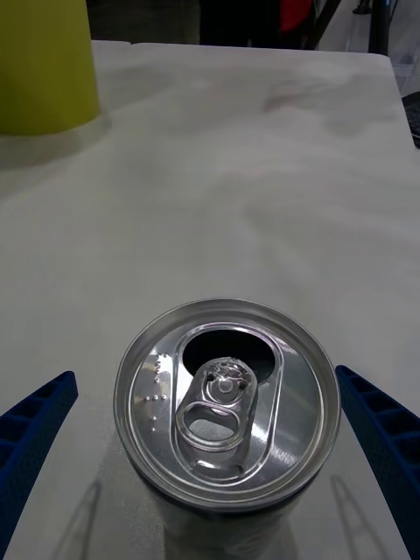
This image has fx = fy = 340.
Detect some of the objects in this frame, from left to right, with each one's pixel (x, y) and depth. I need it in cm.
- yellow cylindrical container: [48, 83]; 41.5 cm
- silver soda can: [227, 410]; 7.8 cm

